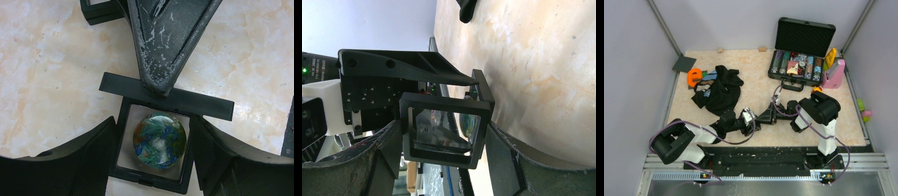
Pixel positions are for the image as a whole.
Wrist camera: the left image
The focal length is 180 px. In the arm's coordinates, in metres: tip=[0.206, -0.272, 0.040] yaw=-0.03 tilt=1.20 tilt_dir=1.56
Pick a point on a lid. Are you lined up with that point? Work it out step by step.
Lid: pixel (201, 105)
Spot straight below the gripper: (154, 119)
Gap right in the picture ≈ 0.027 m
Gap up in the picture ≈ -0.005 m, after correcting for the viewing angle (in raw pixels, the point is above the landing spot)
Picture right, in the arm's axes = (cos(yaw), sin(yaw)) = (cos(-0.03), sin(-0.03)) = (1.000, -0.030)
Picture up, in the arm's axes = (-sin(yaw), cos(yaw)) = (0.030, 1.000)
Move = gap right * picture right + gap up * picture up = 0.027 * (1.000, -0.030) + (-0.005) * (0.030, 1.000) = (0.027, -0.006) m
New position = tip + move = (0.206, -0.272) + (0.027, -0.006) = (0.233, -0.278) m
Distance to move = sqrt(0.027^2 + (-0.006)^2) = 0.028 m
Lined up (within 0.02 m)? 0.028 >= 0.02, so no
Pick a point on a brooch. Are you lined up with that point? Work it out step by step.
Brooch: pixel (160, 140)
Spot straight below the gripper: (154, 119)
Gap right in the picture ≈ 0.005 m
Gap up in the picture ≈ -0.018 m
Picture right, in the arm's axes = (cos(yaw), sin(yaw)) = (cos(-0.03), sin(-0.03)) = (1.000, -0.030)
Picture up, in the arm's axes = (-sin(yaw), cos(yaw)) = (0.030, 1.000)
Move = gap right * picture right + gap up * picture up = 0.005 * (1.000, -0.030) + (-0.018) * (0.030, 1.000) = (0.004, -0.018) m
New position = tip + move = (0.206, -0.272) + (0.004, -0.018) = (0.210, -0.290) m
Distance to move = sqrt(0.004^2 + (-0.018)^2) = 0.018 m
Lined up (within 0.02 m)? 0.018 < 0.02, so yes
